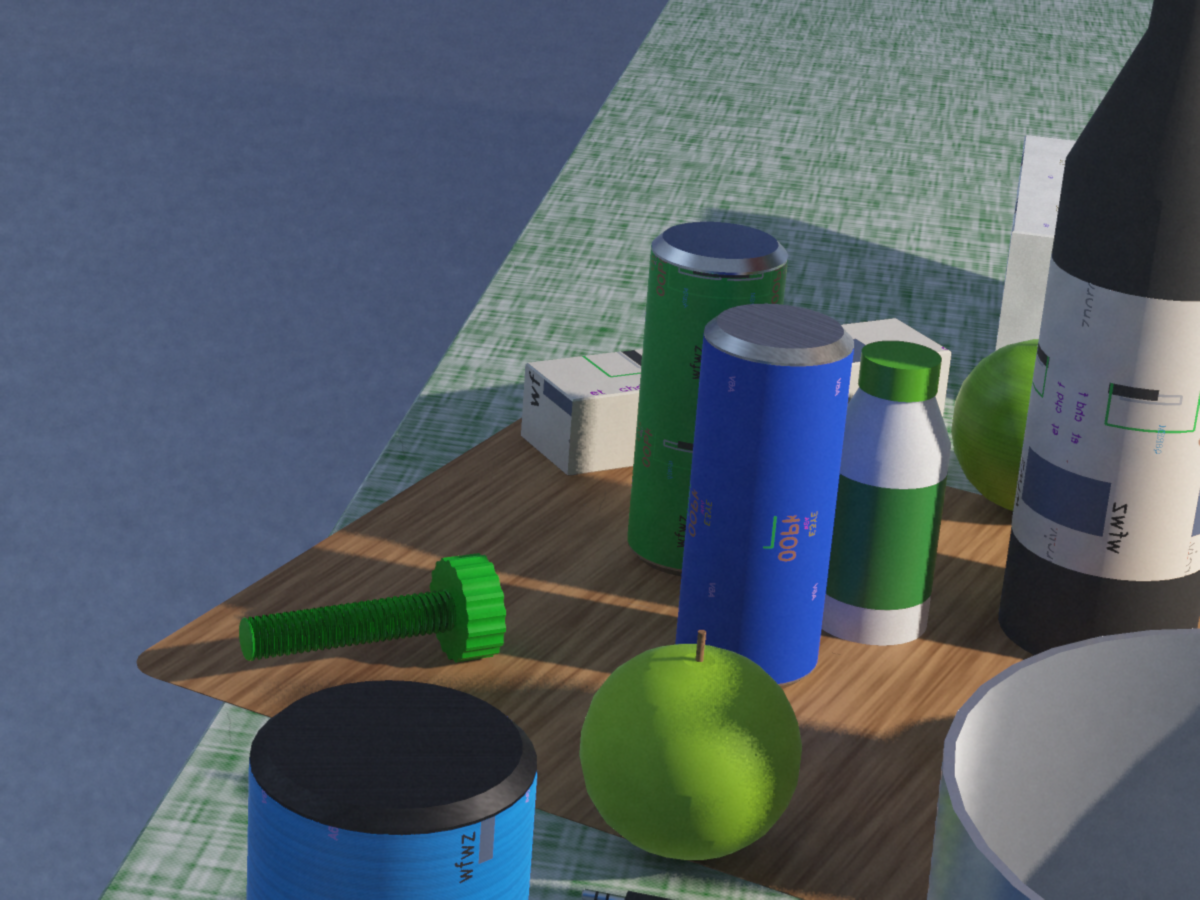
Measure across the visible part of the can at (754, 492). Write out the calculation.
Actual span ≈ 5.2 cm
Endpoints: (690, 485), (835, 502)
Span in the image = √((835 - 690)² + (502 - 485)²) = 146 px
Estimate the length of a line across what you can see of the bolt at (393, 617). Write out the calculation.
Actual span ≈ 9.5 cm
Endpoints: (240, 639), (503, 602)
Span in the image = √((503 - 240)² + (639 - 602)²) = 266 px
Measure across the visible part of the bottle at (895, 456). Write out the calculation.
Actual span ≈ 11.6 cm
Endpoints: (873, 644), (909, 342)
Span in the image = √((909 - 873)² + (644 - 342)²) = 304 px
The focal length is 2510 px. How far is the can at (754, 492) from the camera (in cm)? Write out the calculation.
Depth = focal length × actual span / span in the image = 2510 × 5.2 / 146 = 89.4 cm
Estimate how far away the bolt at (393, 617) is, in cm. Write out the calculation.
Depth = focal length × actual span / span in the image = 2510 × 9.5 / 266 = 89.6 cm
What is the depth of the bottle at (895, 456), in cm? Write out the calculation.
Depth = focal length × actual span / span in the image = 2510 × 11.6 / 304 = 95.8 cm
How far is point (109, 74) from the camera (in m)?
4.09
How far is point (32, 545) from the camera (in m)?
2.47
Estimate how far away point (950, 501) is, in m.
1.09
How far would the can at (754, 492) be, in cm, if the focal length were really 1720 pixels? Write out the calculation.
Depth = focal length × actual span / span in the image = 1720 × 5.2 / 146 = 61.3 cm
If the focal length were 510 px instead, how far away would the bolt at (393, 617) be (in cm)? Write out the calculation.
Depth = focal length × actual span / span in the image = 510 × 9.5 / 266 = 18.2 cm
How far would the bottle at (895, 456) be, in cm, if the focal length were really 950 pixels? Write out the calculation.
Depth = focal length × actual span / span in the image = 950 × 11.6 / 304 = 36.2 cm
